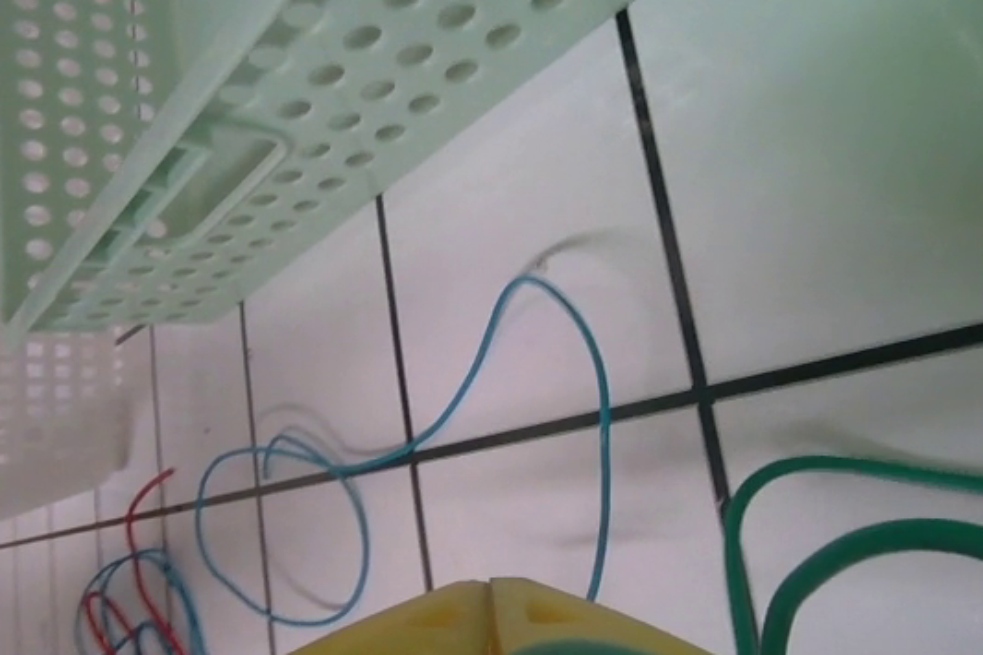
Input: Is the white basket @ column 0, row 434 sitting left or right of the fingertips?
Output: Left.
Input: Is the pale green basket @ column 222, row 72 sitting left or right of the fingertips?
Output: Left.
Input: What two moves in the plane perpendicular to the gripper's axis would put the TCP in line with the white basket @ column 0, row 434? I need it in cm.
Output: 22.9 cm to the left; 11.6 cm down.
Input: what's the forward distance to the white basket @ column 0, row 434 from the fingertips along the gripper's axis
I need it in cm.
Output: 21.9 cm.
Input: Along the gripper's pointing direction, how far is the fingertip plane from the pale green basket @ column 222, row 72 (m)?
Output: 0.085 m.
